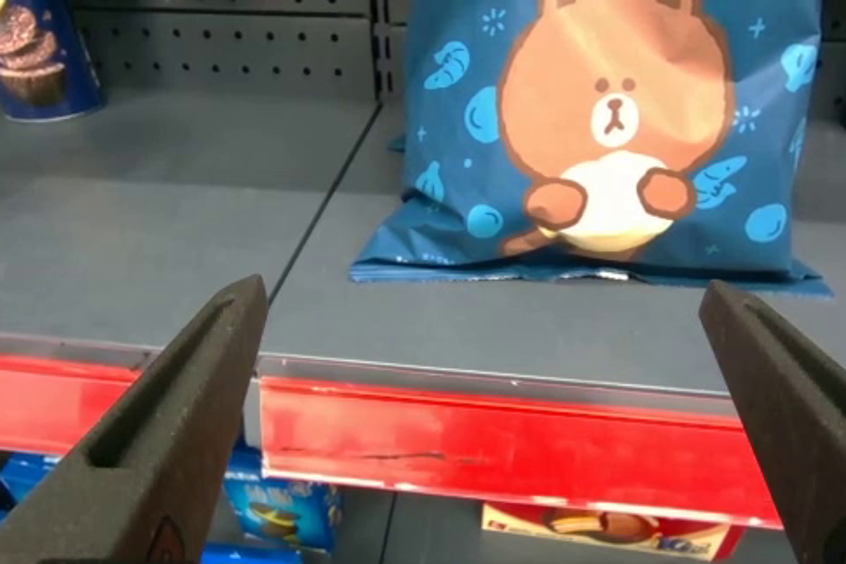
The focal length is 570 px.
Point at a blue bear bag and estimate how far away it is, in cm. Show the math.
Position in the image: (607, 112)
Edge pixels: (405, 145), (801, 145)
Size in pixels = 801 - 405 = 396 px
Physical size ≈ 15.4 cm
Depth = focal length * physical size / size in pixels = 570 * 15.4 / 396 = 22.2 cm
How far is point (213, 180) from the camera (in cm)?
33.4
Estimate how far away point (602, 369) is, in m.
0.208
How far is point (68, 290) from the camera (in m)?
0.253
